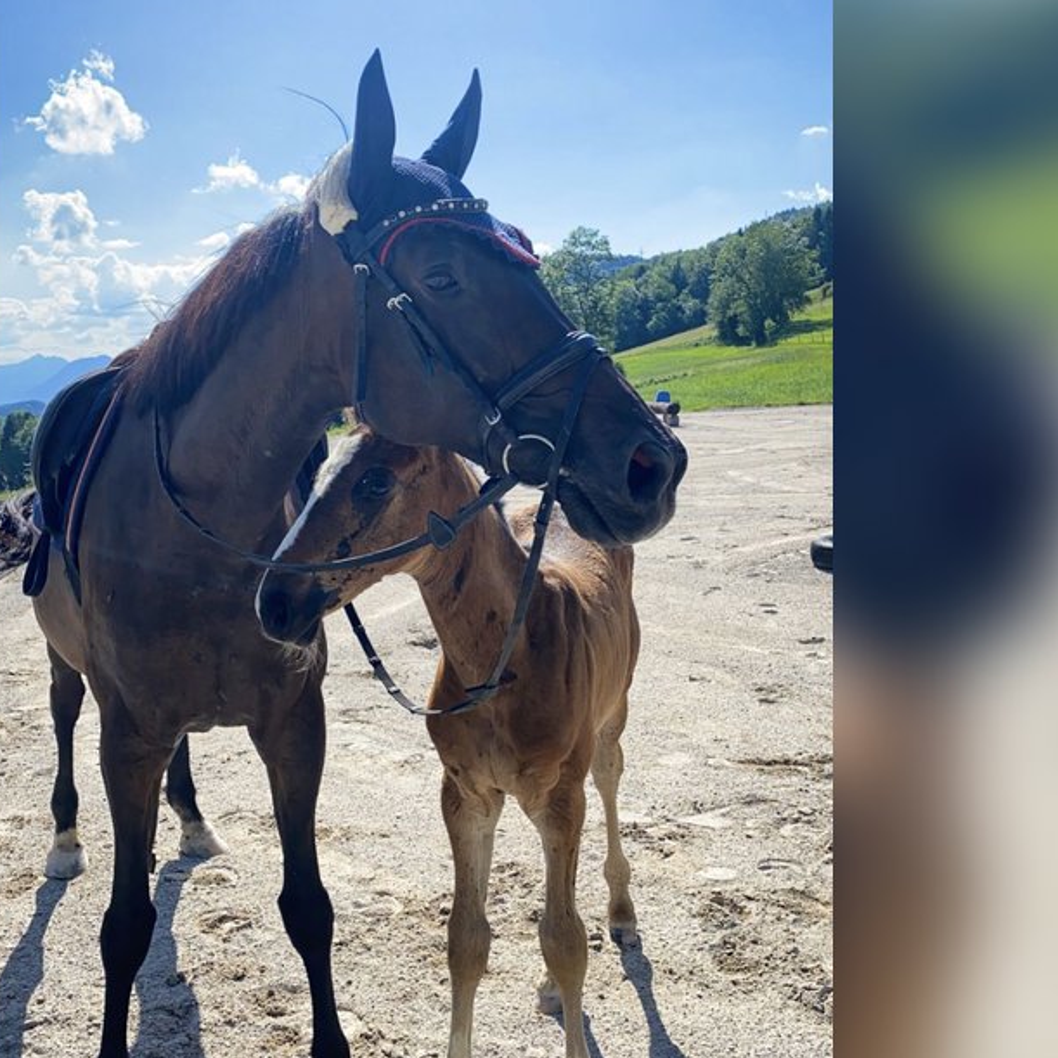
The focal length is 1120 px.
[request] What's the z-distance of the brown foal seen at (494, 733) from the camera? Answer in feet. Number only.
[reply] 5.8
[request] If you stretched a string from the brown foal seen at (494, 733) straight to the dark bay horse seen at (232, 461), how long would it be? Answer in feet. Number only.
[reply] 2.0
[request] Estimate the camera's range to the dark bay horse seen at (232, 461). Answer in feet. Number only.
[reply] 6.0
